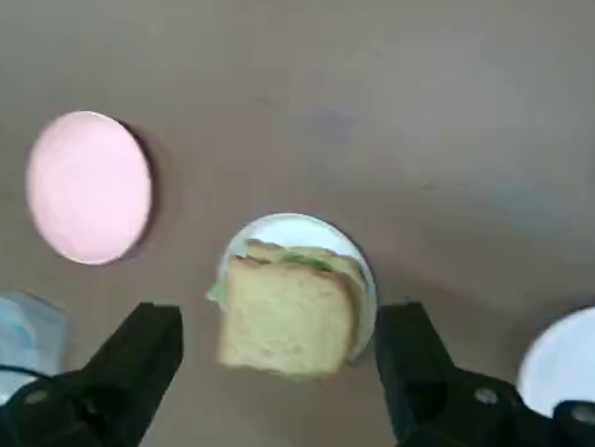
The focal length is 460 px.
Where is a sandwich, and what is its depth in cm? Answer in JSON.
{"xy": [291, 317], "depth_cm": 45.7}
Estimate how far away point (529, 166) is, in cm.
44.2
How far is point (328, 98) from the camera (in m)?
0.506
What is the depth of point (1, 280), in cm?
68.7
